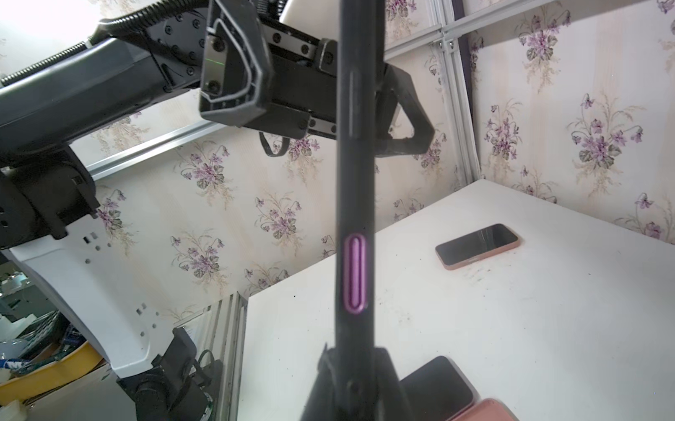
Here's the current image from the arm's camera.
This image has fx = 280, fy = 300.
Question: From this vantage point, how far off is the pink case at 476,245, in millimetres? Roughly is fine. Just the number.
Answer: 551

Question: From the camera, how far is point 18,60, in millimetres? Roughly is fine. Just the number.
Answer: 535

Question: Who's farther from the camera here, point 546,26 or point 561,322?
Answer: point 546,26

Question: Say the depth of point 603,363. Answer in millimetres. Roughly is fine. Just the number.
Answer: 317

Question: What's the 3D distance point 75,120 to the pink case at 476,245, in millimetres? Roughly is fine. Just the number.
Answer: 605

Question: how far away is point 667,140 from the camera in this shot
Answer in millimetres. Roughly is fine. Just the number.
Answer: 396

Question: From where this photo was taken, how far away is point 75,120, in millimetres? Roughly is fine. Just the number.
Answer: 268

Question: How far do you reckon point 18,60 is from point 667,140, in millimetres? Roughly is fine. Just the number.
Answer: 1092

